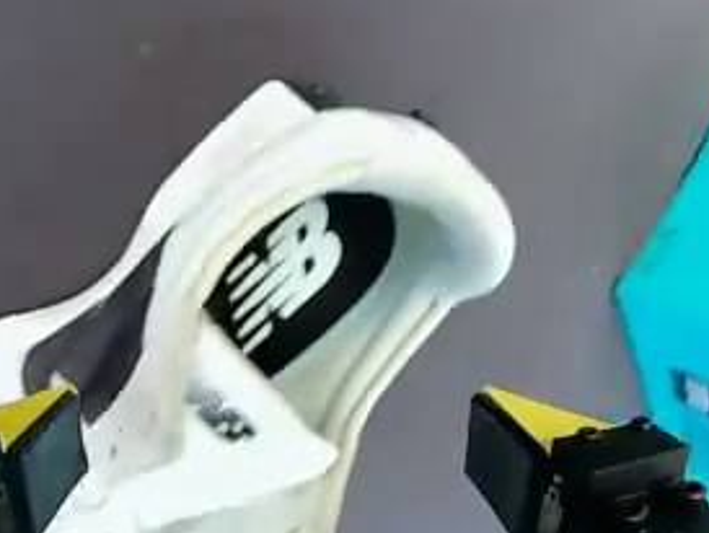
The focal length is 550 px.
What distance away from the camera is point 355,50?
23.4 centimetres

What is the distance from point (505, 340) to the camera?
1.088 ft

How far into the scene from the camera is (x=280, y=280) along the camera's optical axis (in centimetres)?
20.5

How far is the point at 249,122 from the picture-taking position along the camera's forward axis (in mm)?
204

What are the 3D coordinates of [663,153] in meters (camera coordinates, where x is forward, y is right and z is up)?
(0.371, 0.244, 0.079)

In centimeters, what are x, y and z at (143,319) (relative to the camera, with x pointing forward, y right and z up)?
(14.8, -6.0, -1.6)

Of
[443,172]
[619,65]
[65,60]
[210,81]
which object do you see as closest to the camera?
[443,172]

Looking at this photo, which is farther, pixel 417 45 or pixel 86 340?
pixel 417 45

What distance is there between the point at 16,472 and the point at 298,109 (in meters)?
0.166

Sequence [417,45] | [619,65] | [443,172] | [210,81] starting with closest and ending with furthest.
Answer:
[443,172] < [210,81] < [417,45] < [619,65]

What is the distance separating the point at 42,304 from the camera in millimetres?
200

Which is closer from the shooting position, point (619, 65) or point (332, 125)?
point (332, 125)

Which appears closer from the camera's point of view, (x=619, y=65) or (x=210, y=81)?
(x=210, y=81)

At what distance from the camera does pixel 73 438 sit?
0.328 ft

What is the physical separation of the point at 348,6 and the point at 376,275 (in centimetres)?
12.1

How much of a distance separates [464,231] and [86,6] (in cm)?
16.4

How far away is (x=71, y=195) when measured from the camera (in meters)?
0.194

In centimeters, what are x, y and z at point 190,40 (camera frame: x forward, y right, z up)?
(19.9, -6.5, 9.1)

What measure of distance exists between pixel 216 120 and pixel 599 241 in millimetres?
271

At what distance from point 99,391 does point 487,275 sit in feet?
0.391

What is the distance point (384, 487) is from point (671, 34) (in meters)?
0.386

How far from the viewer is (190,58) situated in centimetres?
20.1

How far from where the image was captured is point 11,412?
0.289 ft
